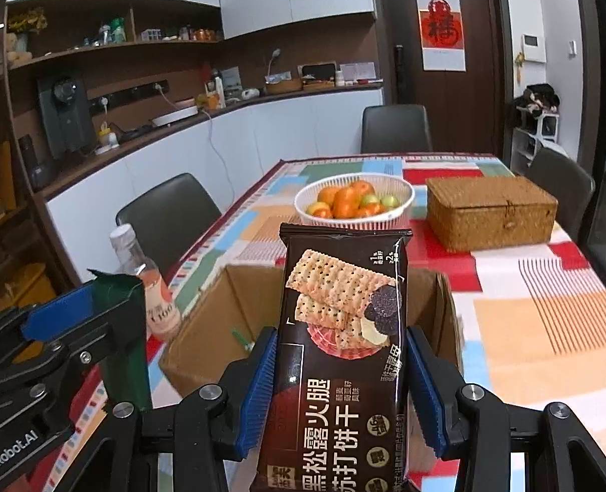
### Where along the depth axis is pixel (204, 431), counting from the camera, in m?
Around 0.064 meters.

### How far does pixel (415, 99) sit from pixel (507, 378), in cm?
226.8 centimeters or so.

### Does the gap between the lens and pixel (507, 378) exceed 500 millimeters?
Nope

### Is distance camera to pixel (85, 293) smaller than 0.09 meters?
Nope

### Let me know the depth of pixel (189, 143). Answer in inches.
Looks like 55.4 inches.

